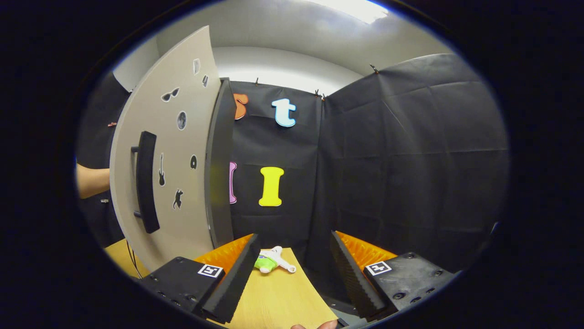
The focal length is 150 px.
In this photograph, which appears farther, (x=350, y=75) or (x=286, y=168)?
(x=350, y=75)

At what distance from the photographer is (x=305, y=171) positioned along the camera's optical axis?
1019 mm

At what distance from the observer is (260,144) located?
0.917 m

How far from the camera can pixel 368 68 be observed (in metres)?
1.399

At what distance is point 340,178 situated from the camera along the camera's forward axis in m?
0.842

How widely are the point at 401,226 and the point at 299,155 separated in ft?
2.608

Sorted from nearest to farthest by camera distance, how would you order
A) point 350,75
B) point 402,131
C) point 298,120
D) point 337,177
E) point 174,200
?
1. point 174,200
2. point 402,131
3. point 337,177
4. point 298,120
5. point 350,75

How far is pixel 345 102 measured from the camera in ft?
2.803

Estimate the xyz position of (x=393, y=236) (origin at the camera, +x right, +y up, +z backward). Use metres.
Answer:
(0.450, -0.350, -0.477)

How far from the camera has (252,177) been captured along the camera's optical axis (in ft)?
2.952

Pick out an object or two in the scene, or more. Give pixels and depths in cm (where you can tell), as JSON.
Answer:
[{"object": "grey cabinet door", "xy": [178, 182], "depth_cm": 22.4}, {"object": "wooden table", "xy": [278, 302]}]

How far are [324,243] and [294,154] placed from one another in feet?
2.412

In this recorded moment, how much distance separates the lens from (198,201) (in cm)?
31.9

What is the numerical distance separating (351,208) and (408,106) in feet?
2.195

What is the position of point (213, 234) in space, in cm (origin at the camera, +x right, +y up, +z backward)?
(-25.6, -24.5, -37.7)

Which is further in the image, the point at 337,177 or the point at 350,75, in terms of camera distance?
the point at 350,75

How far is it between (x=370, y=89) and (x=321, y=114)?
49.4 centimetres

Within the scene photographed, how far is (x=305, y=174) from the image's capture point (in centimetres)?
102.0
